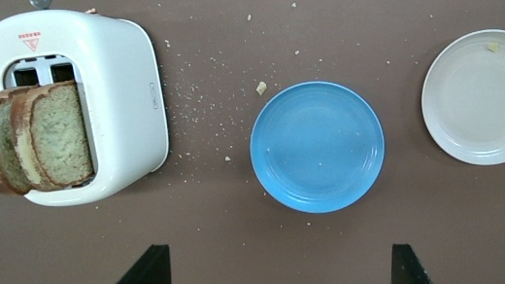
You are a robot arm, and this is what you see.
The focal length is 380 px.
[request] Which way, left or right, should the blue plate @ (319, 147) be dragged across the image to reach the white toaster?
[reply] left
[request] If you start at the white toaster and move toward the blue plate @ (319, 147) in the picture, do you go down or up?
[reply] down
